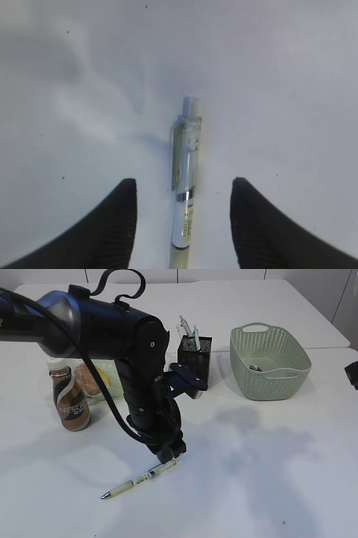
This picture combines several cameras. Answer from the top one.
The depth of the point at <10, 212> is 18.1 centimeters.
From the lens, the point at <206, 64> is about 15.6 centimeters away.
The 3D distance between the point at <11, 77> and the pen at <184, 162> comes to 11.1 centimeters.
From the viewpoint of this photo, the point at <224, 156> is 17.0 centimeters away.
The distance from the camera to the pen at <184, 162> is 16.2 centimeters.
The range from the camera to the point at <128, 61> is 15.6 centimeters.
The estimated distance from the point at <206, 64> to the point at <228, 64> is 1.3 centimeters.
